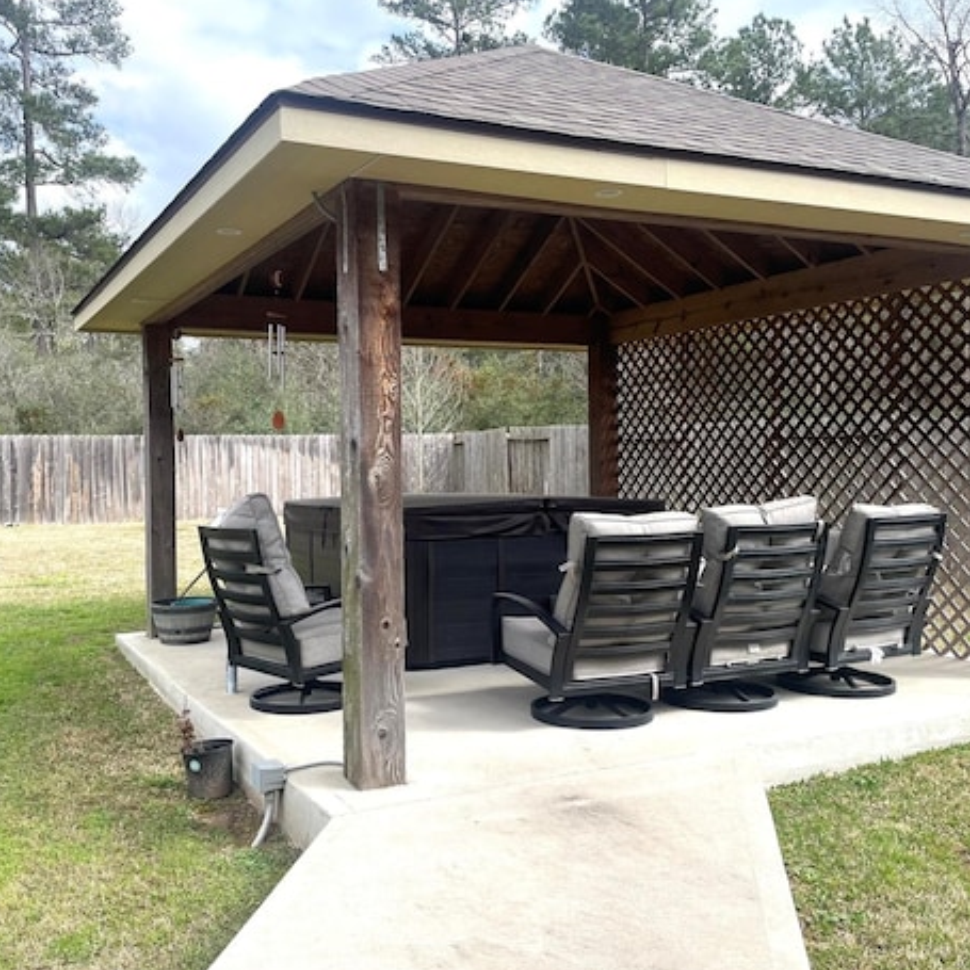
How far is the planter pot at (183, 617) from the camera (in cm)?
634.8
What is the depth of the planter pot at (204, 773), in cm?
389.6
